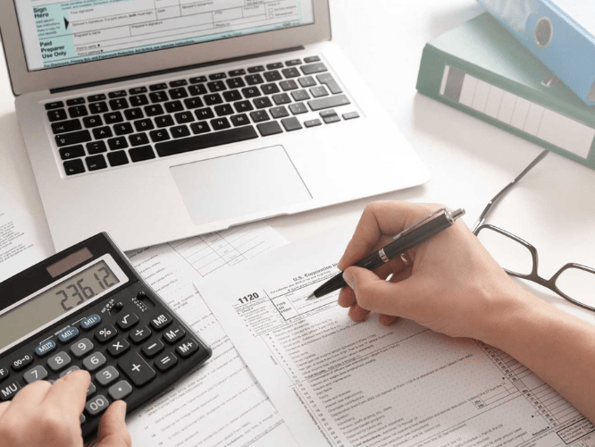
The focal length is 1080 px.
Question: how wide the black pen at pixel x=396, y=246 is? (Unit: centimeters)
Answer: 1.2 cm

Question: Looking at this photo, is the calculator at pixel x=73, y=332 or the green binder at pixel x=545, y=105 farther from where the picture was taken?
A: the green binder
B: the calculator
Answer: A

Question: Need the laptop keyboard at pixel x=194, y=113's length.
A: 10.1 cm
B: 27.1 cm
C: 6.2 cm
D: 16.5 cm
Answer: B

